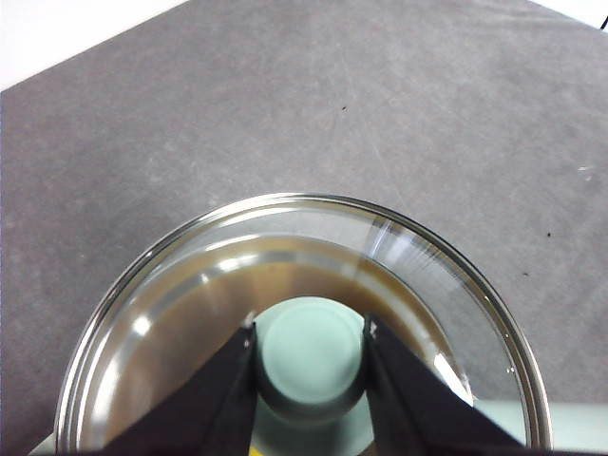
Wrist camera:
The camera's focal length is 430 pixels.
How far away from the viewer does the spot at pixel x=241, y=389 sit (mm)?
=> Close to 96 mm.
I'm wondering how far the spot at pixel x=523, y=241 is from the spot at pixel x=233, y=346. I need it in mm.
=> I get 356 mm.
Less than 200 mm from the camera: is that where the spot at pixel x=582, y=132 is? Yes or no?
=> no
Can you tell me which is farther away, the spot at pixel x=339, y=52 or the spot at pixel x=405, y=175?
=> It would be the spot at pixel x=339, y=52.
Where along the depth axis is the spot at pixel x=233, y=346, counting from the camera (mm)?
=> About 102 mm.
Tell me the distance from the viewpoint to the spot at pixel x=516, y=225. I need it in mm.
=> Around 399 mm.
